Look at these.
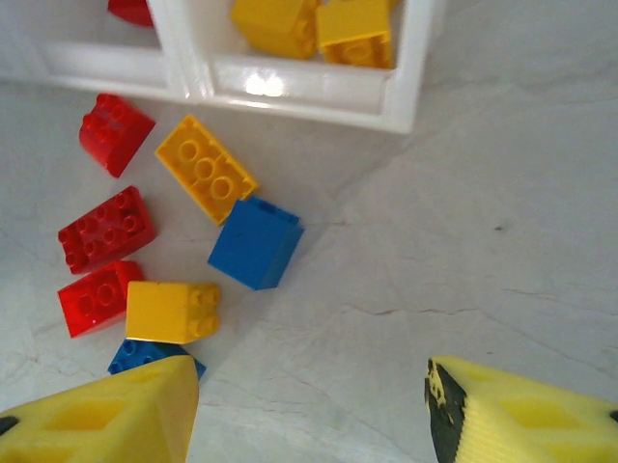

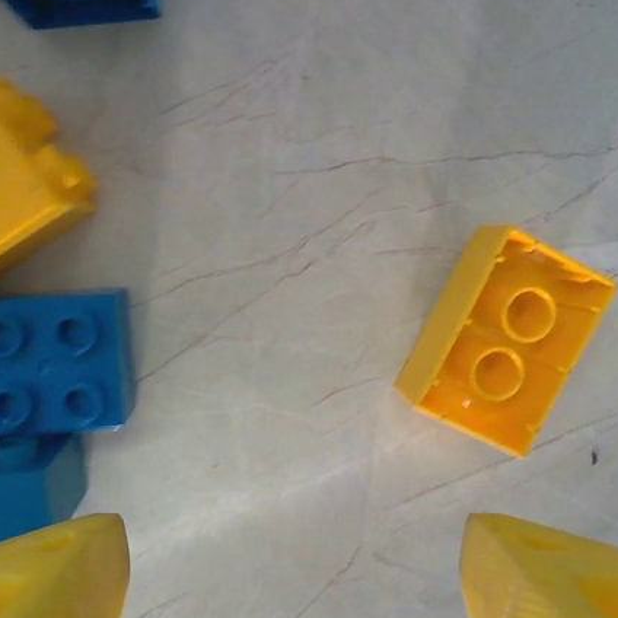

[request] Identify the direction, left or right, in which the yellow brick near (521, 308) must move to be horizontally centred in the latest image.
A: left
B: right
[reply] A
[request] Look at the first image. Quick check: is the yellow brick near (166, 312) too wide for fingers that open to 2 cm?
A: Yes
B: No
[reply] A
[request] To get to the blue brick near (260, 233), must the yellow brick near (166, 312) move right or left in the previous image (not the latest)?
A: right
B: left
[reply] A
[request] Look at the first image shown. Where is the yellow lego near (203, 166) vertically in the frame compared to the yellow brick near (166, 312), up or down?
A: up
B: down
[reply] A
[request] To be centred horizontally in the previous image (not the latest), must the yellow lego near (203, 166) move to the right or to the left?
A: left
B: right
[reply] B
